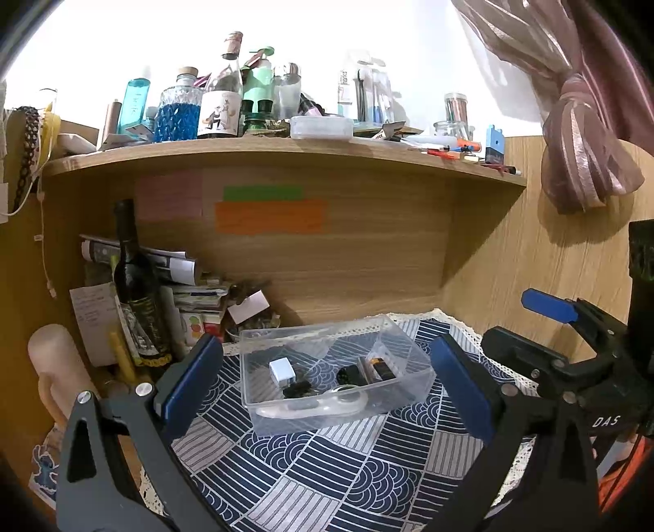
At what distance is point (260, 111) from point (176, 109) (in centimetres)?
12.0

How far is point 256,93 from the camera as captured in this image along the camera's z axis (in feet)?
1.04

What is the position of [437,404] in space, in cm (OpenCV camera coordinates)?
(16.8, 21.3, 31.1)

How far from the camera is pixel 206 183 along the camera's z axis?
409 mm

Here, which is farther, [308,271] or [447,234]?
[447,234]

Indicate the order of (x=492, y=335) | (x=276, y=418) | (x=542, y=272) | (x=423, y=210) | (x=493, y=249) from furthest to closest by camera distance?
(x=423, y=210) → (x=493, y=249) → (x=542, y=272) → (x=276, y=418) → (x=492, y=335)

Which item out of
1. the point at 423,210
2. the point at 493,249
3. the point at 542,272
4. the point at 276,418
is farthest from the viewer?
the point at 423,210

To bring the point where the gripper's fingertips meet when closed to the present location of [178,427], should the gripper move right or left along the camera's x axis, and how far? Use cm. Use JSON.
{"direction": "left", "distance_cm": 4.9}

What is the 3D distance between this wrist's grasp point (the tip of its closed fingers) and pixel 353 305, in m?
0.44

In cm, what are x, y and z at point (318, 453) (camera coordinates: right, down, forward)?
(-0.9, 22.7, 23.9)

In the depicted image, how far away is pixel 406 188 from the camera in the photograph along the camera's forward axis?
503 mm

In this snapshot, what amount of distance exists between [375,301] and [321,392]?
0.28 meters

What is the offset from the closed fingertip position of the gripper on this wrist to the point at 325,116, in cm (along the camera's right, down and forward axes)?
(-0.1, -17.8, 8.4)

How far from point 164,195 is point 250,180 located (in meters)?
0.17

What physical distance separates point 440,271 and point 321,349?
14.10 inches

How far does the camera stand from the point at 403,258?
554mm

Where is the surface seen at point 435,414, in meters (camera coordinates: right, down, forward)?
(0.158, 0.218, 0.293)

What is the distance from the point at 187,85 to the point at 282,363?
40.7 centimetres

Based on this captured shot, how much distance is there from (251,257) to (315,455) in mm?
364

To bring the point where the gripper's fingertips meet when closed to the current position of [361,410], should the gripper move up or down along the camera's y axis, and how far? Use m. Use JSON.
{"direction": "down", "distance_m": 0.154}

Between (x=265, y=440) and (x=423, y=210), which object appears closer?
(x=265, y=440)

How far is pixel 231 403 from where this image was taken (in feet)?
0.98

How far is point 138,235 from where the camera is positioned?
39.8cm

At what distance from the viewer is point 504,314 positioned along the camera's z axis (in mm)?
393

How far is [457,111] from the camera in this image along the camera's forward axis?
40.8 cm

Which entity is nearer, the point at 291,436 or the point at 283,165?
the point at 291,436

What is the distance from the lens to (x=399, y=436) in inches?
10.36
